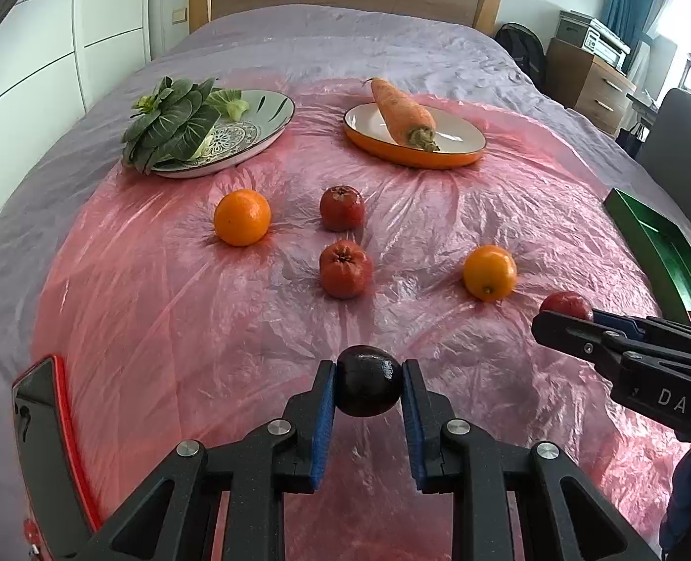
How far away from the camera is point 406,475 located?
0.11m

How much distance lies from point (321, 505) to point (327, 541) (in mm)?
17

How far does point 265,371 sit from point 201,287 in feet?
0.22

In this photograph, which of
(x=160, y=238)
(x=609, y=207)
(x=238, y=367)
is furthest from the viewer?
(x=609, y=207)

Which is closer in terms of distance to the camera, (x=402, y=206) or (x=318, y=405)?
(x=318, y=405)

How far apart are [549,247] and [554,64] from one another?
1878 millimetres

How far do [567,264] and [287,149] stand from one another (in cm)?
27.9

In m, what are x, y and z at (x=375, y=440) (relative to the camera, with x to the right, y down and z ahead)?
(0.012, 0.072, 0.122)

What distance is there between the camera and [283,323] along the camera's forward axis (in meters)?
0.16

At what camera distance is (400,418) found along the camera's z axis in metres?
0.13

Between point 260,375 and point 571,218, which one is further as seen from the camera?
point 571,218

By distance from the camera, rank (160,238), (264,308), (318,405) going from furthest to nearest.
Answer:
(160,238), (264,308), (318,405)

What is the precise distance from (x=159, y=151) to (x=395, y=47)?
0.83 m

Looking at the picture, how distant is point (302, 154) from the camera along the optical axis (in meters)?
0.28

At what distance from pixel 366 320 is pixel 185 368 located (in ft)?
0.33

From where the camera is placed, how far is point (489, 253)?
17.8 centimetres

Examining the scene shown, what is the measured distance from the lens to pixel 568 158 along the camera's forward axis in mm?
320

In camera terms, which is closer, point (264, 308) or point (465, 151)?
point (264, 308)

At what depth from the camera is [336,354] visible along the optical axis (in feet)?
0.49

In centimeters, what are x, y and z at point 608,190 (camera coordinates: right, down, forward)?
(38.0, -13.9, 30.6)

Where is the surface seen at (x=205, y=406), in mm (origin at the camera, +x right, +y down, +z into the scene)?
(-68, 59, 125)

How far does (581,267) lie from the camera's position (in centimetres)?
19.9

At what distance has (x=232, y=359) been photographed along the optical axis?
142 millimetres
